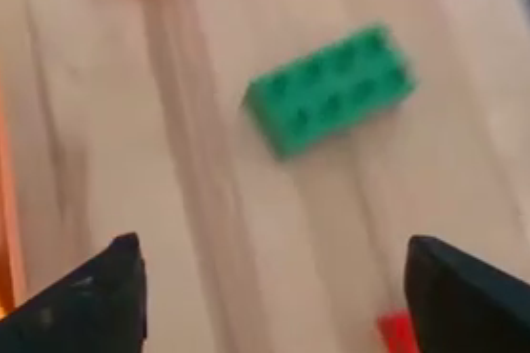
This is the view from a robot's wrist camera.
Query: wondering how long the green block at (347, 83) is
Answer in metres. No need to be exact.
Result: 0.06 metres
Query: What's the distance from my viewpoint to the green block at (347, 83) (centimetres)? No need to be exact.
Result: 24 centimetres
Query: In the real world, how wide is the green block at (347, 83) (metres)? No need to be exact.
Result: 0.03 metres
